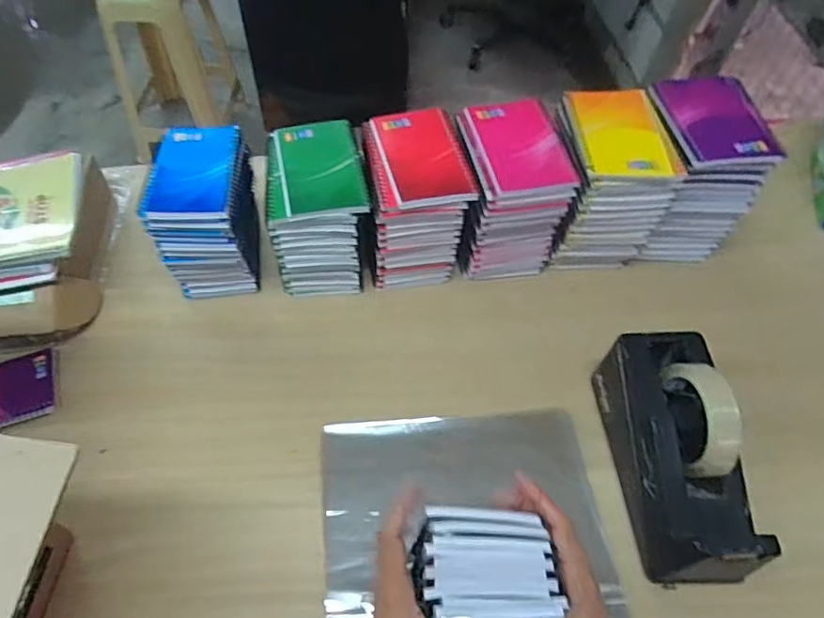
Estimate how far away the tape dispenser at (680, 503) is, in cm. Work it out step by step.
Edge pixels: (629, 334), (720, 583)
Physical span ≈ 23.1 cm
Span in the image = √((720 − 629)² + (583 − 334)²) = 265 px
Focal length ≈ 540 px
Depth = focal length × physical span / span in the image = 540 × 23.1 / 265 = 47.1 cm
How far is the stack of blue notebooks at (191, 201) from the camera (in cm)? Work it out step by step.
Edge pixels: (196, 127), (196, 299)
Physical span ≈ 19.9 cm
Span in the image = 299 − 127 = 172 px
Depth = focal length × physical span / span in the image = 540 × 19.9 / 172 = 62.5 cm
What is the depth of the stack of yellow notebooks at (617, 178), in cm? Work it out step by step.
Edge pixels: (617, 90), (617, 267)
Physical span ≈ 19.8 cm
Span in the image = 267 − 90 = 177 px
Depth = focal length × physical span / span in the image = 540 × 19.8 / 177 = 60.4 cm
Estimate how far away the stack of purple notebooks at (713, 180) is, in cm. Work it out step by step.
Edge pixels: (702, 77), (702, 261)
Physical span ≈ 20.8 cm
Span in the image = 261 − 77 = 184 px
Depth = focal length × physical span / span in the image = 540 × 20.8 / 184 = 61.0 cm
